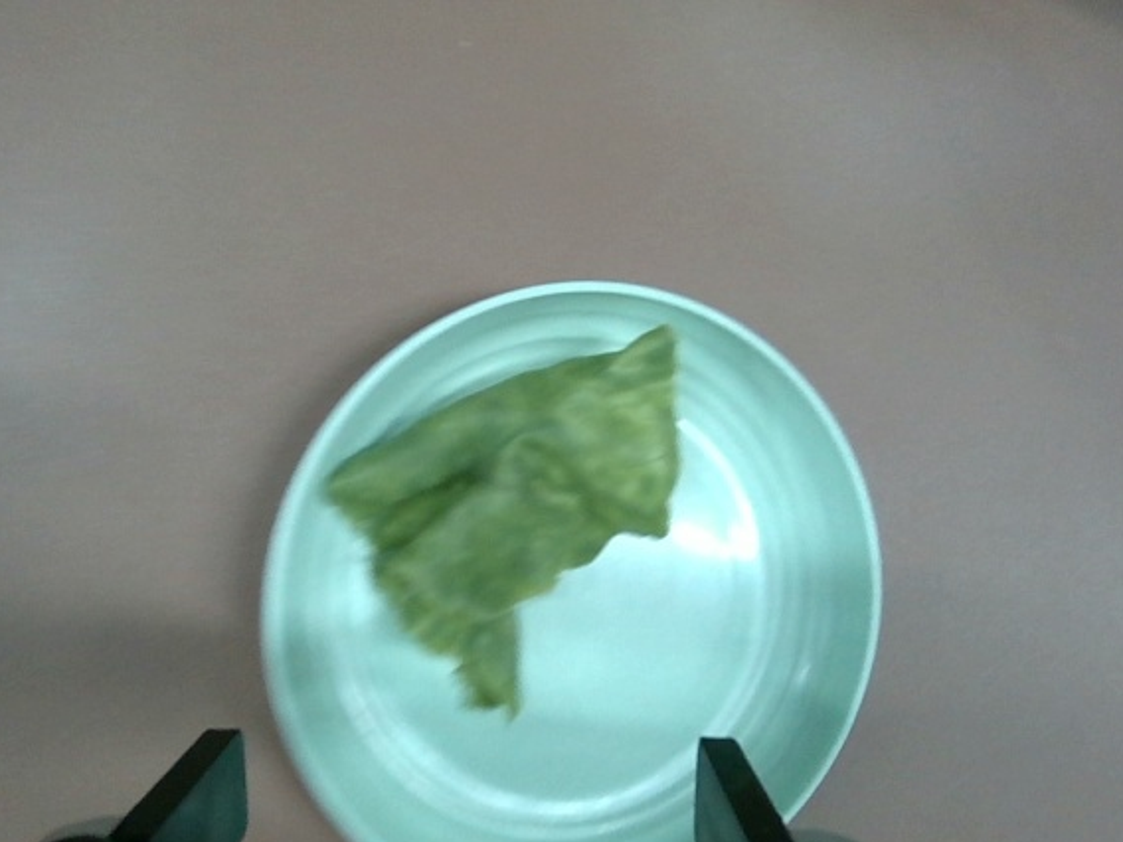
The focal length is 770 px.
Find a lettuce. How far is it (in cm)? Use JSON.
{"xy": [526, 503], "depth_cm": 23.2}
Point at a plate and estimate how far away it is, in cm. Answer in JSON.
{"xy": [791, 673], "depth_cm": 26.8}
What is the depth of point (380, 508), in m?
0.23
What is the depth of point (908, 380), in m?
0.29
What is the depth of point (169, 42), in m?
0.23
